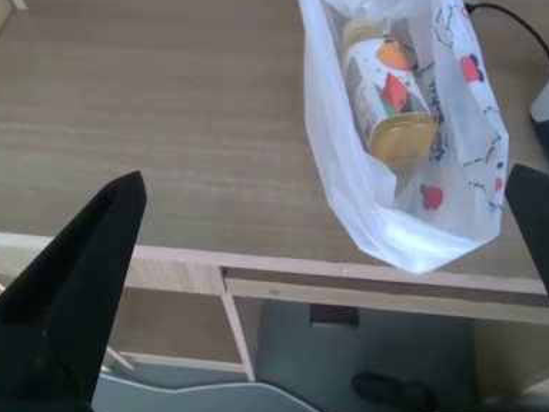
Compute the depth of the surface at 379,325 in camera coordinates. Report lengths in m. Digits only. 1.089
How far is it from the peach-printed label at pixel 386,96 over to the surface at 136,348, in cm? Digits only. 75.4
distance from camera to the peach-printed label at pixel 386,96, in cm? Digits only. 44.6
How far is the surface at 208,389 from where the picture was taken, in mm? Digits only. 1020
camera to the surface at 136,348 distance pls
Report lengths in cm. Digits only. 96.0
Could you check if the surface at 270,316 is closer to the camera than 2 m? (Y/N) Y
